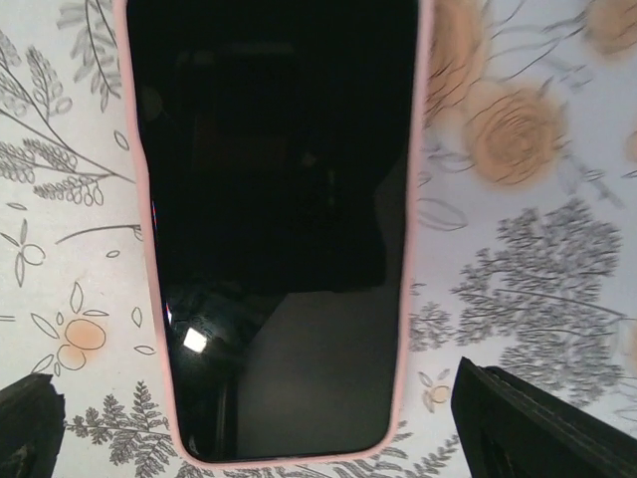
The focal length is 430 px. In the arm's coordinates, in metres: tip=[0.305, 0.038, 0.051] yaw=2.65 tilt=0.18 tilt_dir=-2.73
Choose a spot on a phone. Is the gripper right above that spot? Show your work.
Phone: pixel (275, 95)
Where the gripper would land: (254, 319)
Error right in the picture ≈ 0.006 m
Error up in the picture ≈ 0.065 m
Picture right, in the arm's axes = (cos(yaw), sin(yaw)) = (cos(2.65), sin(2.65)) = (-0.882, 0.472)
Picture up, in the arm's axes = (-sin(yaw), cos(yaw)) = (-0.472, -0.882)
Move = error right * picture right + error up * picture up = 0.006 * (-0.882, 0.472) + 0.065 * (-0.472, -0.882) = (-0.036, -0.054) m
New position = tip + move = (0.305, 0.038) + (-0.036, -0.054) = (0.269, -0.016) m
Length of the move = sqrt((-0.036)^2 + (-0.054)^2) = 0.065 m
Lined up (within 0.02 m)? 0.065 >= 0.02, so no
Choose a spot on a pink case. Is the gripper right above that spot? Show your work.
Pink case: pixel (424, 32)
Where the gripper would land: (254, 319)
Error right in the picture ≈ 0.045 m
Error up in the picture ≈ 0.080 m
Picture right, in the arm's axes = (cos(yaw), sin(yaw)) = (cos(2.65), sin(2.65)) = (-0.882, 0.472)
Picture up, in the arm's axes = (-sin(yaw), cos(yaw)) = (-0.472, -0.882)
Move = error right * picture right + error up * picture up = 0.045 * (-0.882, 0.472) + 0.080 * (-0.472, -0.882) = (-0.077, -0.049) m
New position = tip + move = (0.305, 0.038) + (-0.077, -0.049) = (0.228, -0.011) m
Length of the move = sqrt((-0.077)^2 + (-0.049)^2) = 0.091 m
Lined up (within 0.02 m)? 0.091 >= 0.02, so no
